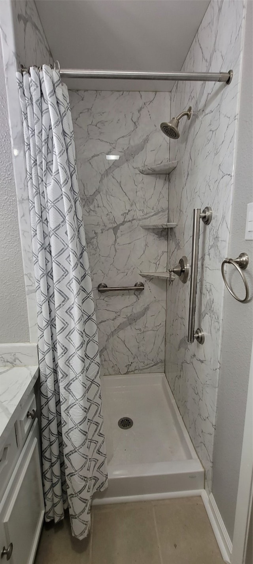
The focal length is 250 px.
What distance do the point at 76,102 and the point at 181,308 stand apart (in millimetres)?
1650

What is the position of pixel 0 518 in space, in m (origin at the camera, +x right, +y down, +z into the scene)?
(-0.36, 0.68, 0.72)

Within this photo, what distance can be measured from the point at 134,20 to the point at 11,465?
79.0 inches

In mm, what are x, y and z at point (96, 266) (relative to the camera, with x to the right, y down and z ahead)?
(-246, -125, 2029)

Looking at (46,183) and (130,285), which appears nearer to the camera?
(46,183)

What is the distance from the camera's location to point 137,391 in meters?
2.12

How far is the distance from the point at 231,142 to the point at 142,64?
43.5 inches

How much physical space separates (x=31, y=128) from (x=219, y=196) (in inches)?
31.0

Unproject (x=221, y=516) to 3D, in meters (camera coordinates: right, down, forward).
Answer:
(0.43, 1.06, 1.13)

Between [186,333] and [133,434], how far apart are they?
2.59 feet

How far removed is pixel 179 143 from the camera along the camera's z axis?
163cm

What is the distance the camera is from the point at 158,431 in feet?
5.61

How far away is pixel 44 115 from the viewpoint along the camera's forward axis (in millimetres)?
923

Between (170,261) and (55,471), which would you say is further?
(170,261)

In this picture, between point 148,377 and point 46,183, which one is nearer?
point 46,183

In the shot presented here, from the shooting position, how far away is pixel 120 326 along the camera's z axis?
2.13m

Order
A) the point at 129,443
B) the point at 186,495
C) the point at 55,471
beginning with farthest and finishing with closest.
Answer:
the point at 129,443 → the point at 186,495 → the point at 55,471

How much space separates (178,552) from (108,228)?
6.15ft

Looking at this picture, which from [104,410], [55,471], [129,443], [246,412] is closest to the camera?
[246,412]

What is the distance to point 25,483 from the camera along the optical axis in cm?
91

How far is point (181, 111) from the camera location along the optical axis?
1587 mm

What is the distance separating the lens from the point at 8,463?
797mm

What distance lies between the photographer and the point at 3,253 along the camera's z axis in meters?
1.04
